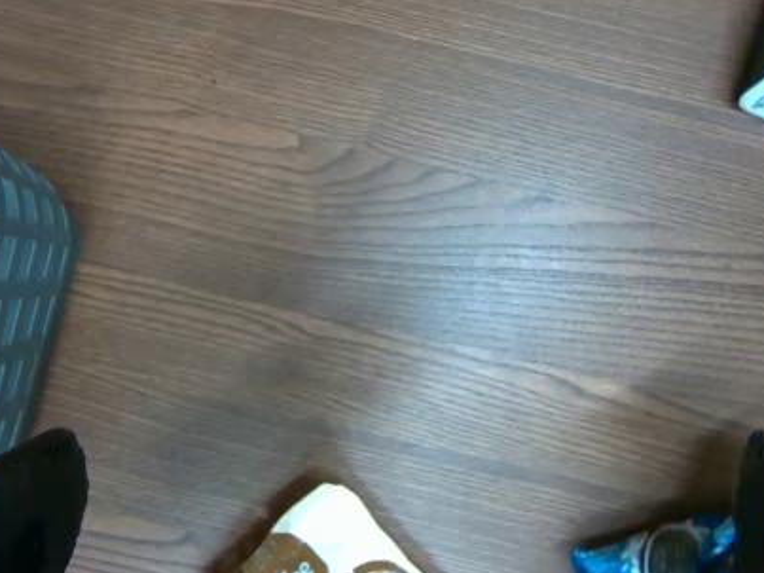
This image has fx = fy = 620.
Operator: Aligning with the packet seen at 328,549. Lateral correction? Vertical correction (millimetres)? Tell me briefly.
Robot: Correction is 47 millimetres to the left and 277 millimetres down.
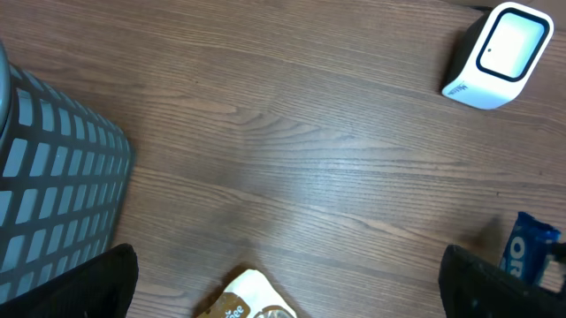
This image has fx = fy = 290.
Operator: Aligning with the packet seen at 250,299. Lateral correction? Vertical correction (millimetres)? Tell me briefly.
Robot: Correction is 47 millimetres to the left and 277 millimetres down.
